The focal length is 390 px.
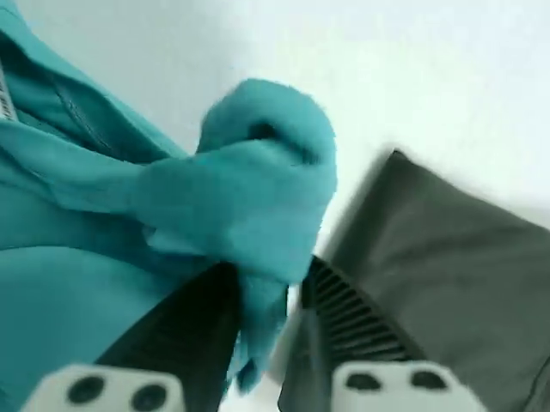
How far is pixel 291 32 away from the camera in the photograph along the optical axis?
8.29 inches

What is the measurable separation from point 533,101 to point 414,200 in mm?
101

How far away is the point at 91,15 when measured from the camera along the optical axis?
0.196m

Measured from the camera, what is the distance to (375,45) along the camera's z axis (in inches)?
8.58

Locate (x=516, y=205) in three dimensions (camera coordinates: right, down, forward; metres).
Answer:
(0.146, 0.000, 0.244)

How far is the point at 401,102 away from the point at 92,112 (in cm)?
16.3

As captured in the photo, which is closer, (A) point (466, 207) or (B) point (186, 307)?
(B) point (186, 307)

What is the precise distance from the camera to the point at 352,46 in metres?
0.216

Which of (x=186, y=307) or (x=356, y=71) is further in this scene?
(x=356, y=71)

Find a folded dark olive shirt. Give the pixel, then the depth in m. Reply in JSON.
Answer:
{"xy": [447, 258], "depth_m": 0.222}

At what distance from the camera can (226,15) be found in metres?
0.205

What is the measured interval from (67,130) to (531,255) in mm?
261

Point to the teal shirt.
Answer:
(250,172)

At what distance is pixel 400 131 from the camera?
227 millimetres

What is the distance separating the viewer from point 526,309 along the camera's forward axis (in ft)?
0.773

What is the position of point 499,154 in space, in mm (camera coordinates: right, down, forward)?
(132, -32, 237)

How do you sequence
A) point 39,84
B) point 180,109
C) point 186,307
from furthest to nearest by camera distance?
point 180,109 > point 39,84 > point 186,307

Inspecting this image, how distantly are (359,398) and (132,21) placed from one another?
0.205m

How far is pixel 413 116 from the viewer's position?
0.227m
